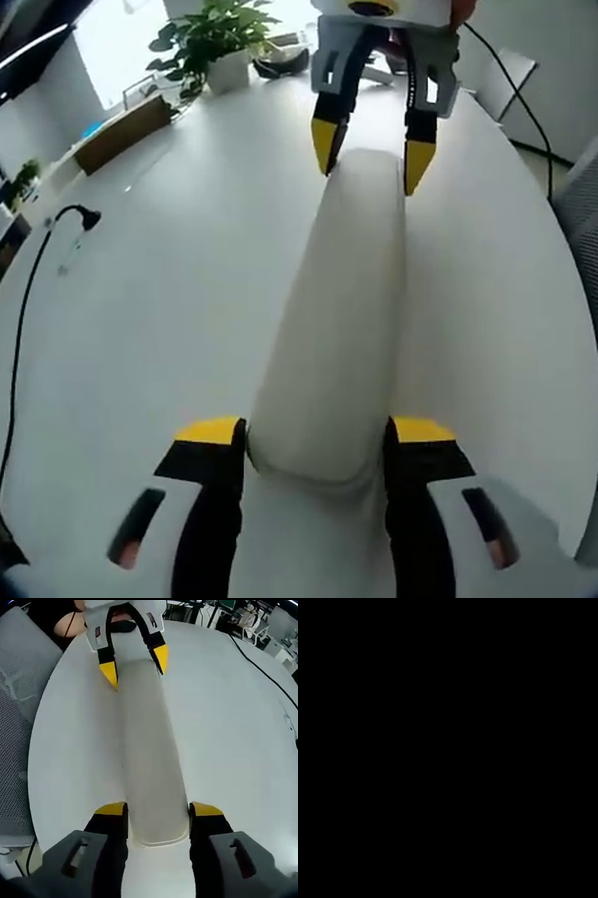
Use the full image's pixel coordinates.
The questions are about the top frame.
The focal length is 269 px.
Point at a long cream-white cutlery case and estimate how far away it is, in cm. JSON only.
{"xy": [340, 306], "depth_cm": 11.9}
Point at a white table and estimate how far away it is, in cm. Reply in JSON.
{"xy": [143, 306], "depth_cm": 18.5}
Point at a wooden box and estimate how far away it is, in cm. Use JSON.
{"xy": [125, 132], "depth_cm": 47.1}
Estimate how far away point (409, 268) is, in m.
0.17
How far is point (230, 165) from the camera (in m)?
0.29
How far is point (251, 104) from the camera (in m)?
0.45
